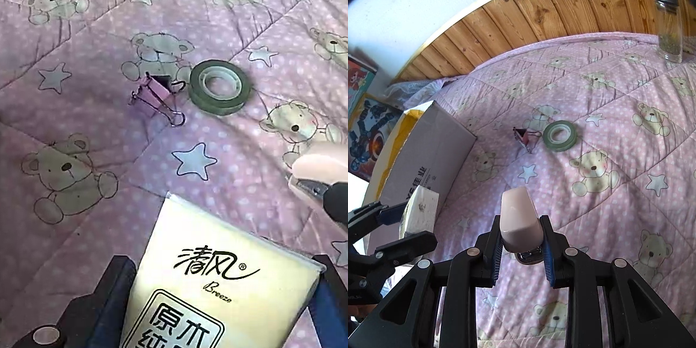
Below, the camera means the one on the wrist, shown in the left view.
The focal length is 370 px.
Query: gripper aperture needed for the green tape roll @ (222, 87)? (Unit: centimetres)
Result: 5.0 cm
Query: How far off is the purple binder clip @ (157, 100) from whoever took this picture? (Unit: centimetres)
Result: 25.3 cm
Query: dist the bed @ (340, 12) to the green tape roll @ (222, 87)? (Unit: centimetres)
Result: 20.0 cm
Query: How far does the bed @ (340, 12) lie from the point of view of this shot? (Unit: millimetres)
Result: 379 mm
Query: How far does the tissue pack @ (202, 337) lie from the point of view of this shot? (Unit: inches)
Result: 3.7 in
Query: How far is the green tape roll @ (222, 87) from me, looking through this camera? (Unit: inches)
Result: 11.2 in
